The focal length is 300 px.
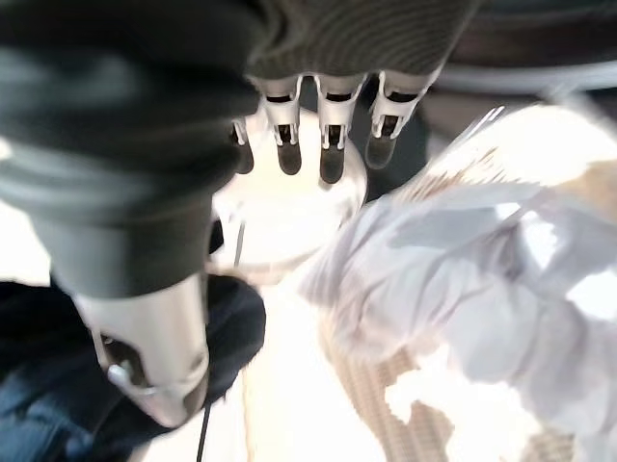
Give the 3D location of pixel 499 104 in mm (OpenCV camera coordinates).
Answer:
(216, -148, 319)

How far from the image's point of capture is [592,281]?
170 millimetres

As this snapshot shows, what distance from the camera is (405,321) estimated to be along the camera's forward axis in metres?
0.207

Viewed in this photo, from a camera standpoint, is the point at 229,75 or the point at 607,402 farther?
the point at 607,402

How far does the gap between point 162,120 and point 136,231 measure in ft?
0.079

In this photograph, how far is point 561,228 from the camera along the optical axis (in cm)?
17.6

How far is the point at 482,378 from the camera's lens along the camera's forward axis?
19.1cm

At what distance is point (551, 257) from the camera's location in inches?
7.03

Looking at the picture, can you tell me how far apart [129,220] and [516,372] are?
22.5 cm

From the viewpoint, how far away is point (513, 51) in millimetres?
280

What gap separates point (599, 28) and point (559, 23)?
3.0cm

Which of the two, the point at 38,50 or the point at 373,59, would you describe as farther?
the point at 373,59

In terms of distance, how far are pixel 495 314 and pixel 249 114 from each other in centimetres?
19.5

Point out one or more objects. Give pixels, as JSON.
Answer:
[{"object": "white cloth", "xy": [482, 289]}]

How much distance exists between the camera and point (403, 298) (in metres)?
0.203

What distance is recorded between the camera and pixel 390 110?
4.88 inches

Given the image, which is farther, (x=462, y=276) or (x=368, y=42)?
(x=462, y=276)

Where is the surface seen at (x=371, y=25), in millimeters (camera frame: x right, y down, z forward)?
(16, -44, 61)
